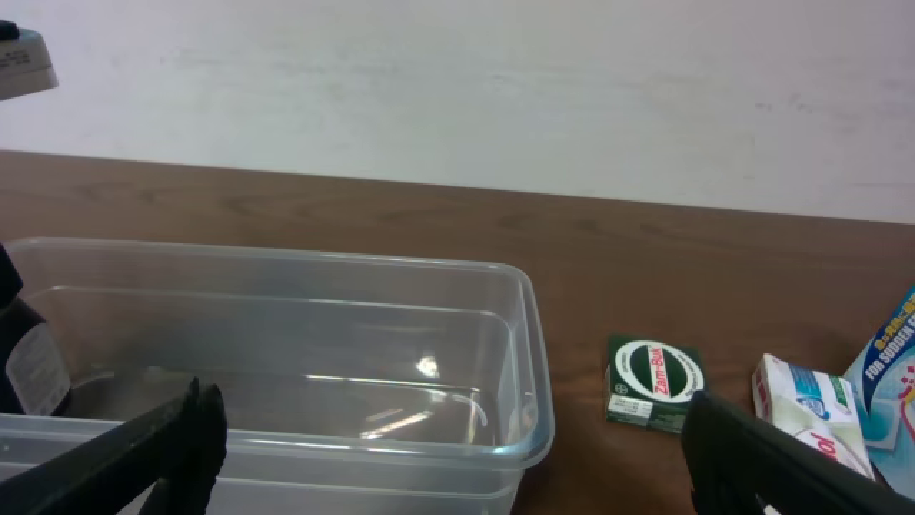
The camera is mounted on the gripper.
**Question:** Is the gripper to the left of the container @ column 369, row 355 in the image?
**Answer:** no

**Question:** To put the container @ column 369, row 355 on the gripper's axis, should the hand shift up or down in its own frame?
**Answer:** You'd move down.

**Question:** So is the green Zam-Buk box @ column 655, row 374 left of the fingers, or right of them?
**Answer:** For the green Zam-Buk box @ column 655, row 374, it's right.

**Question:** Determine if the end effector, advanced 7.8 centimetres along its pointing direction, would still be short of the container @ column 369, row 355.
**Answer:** yes

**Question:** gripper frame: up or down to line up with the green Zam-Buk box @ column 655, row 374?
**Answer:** It's down.

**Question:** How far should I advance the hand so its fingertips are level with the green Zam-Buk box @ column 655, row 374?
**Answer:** 17.1 centimetres ahead.

